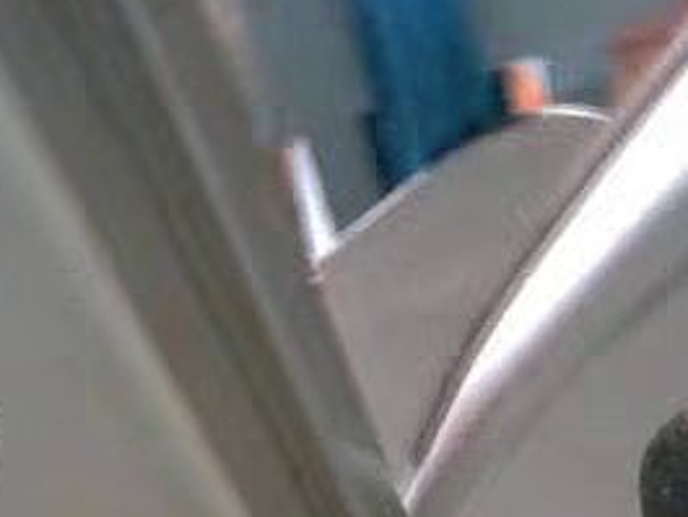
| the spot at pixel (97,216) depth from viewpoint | 7.6 inches |
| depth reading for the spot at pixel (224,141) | 7.8 inches |
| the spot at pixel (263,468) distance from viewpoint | 9.4 inches |
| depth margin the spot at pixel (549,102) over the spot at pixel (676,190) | 26.4 inches |
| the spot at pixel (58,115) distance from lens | 7.1 inches |
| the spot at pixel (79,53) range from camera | 6.9 inches |
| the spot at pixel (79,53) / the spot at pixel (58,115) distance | 0.5 inches |
